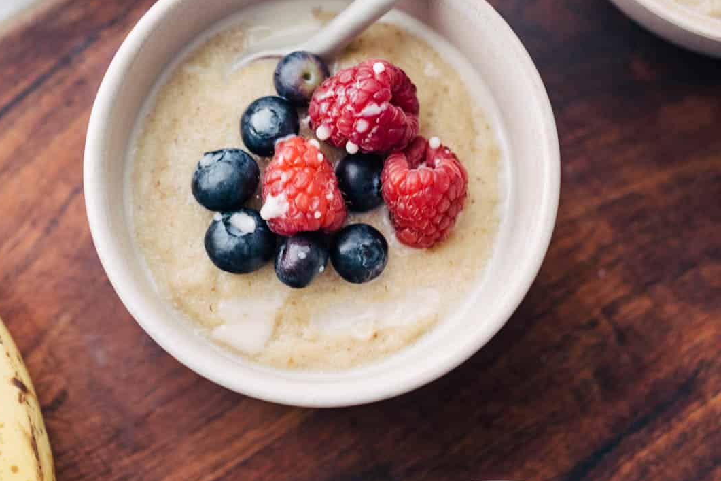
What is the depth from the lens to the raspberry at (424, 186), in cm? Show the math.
Edge pixels: (423, 137), (423, 249)
Physical size across the view: about 2.7 cm
Size in the image = 249 - 137 = 112 px
Focal length: about 2350 px
Distance from the camera = focal length * physical size / size in the image = 2350 * 2.7 / 112 = 56.7 cm
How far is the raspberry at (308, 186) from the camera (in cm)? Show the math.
Edge pixels: (295, 135), (295, 235)
Physical size across the view: about 2.3 cm
Size in the image = 235 - 135 = 100 px
Distance from the camera = focal length * physical size / size in the image = 2350 * 2.3 / 100 = 54.0 cm
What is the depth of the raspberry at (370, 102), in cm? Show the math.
Edge pixels: (308, 108), (419, 107)
Physical size across the view: about 2.6 cm
Size in the image = sqrt((419 - 308)^2 + (108 - 107)^2) = 111 px
Distance from the camera = focal length * physical size / size in the image = 2350 * 2.6 / 111 = 55.0 cm
